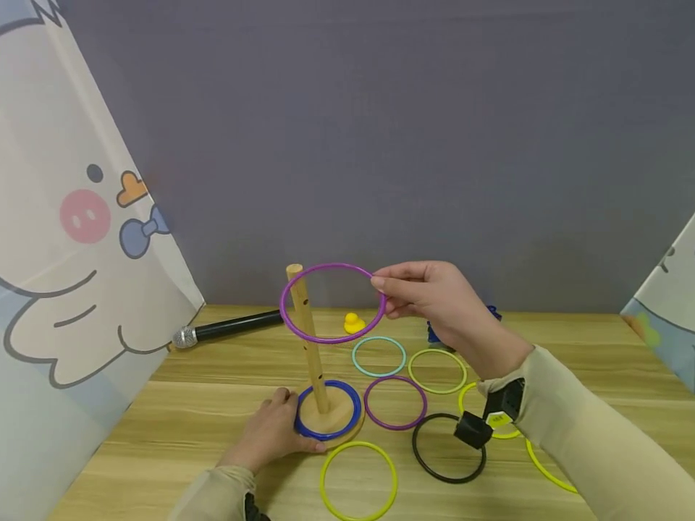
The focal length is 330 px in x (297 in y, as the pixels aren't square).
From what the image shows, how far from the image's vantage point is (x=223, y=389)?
61.5 cm

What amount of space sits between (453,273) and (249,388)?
477mm

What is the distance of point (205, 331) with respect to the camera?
2.397ft

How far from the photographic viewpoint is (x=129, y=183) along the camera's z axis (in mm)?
576

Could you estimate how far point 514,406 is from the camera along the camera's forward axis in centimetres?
27.3

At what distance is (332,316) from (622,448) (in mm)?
597

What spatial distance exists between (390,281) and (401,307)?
0.038 metres

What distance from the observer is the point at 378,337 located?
2.342 feet

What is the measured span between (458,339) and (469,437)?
0.096 metres

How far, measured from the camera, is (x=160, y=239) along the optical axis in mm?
671

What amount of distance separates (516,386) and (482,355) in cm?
3.7

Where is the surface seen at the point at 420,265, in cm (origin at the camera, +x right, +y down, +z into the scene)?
(8.0, 0.6, 35.3)

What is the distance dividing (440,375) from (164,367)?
21.52 inches

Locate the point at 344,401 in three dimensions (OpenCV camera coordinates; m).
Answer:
(-0.004, 0.273, 0.568)

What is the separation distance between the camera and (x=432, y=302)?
311mm

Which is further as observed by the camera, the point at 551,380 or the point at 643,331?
the point at 643,331

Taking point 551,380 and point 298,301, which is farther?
point 298,301

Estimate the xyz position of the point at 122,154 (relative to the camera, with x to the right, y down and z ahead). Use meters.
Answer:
(-0.374, -0.196, 0.556)

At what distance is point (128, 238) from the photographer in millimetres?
574

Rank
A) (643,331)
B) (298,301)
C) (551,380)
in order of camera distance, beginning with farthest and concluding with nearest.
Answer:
(643,331) > (298,301) > (551,380)

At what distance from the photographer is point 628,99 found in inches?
56.35

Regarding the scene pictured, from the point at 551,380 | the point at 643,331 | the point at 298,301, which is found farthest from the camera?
the point at 643,331
